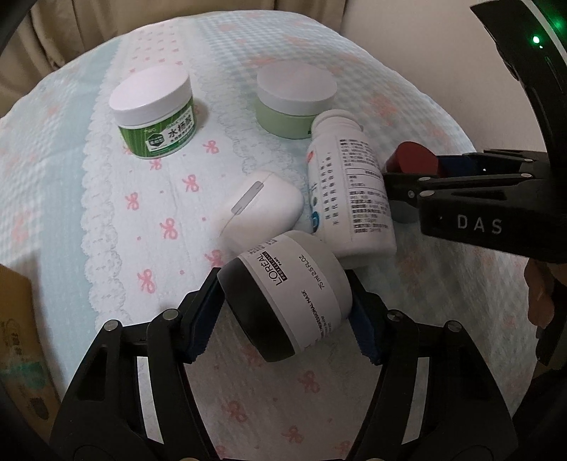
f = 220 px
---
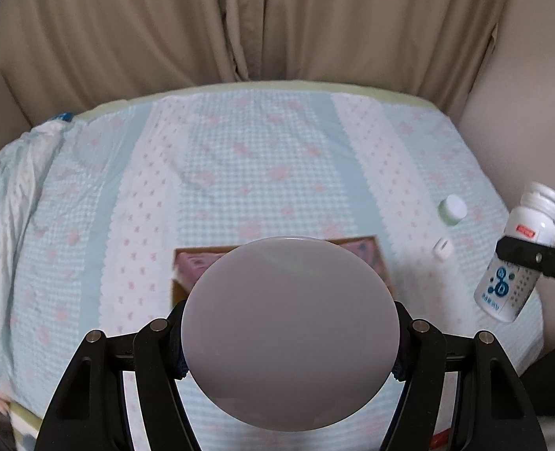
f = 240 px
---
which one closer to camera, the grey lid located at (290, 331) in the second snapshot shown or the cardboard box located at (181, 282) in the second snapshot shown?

I'd say the grey lid.

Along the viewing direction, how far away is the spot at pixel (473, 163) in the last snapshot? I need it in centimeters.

Looks like 64.4cm.

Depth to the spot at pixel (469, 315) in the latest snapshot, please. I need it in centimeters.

36.9cm, roughly.

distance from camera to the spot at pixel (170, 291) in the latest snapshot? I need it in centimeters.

Maybe 39.5cm.

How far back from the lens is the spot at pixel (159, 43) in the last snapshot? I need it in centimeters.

Around 55.2cm.

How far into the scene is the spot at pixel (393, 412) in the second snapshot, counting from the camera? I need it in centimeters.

Its depth is about 28.1cm.

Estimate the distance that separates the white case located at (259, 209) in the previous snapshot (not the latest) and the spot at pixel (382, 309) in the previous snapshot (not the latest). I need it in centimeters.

Looks like 8.6cm.

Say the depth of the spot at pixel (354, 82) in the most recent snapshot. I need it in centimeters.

Around 74.7cm.

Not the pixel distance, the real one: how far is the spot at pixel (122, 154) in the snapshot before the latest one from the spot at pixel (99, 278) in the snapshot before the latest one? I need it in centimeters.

Straight line: 10.5cm.

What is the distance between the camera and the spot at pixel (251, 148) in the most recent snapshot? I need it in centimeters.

58.9cm or so.

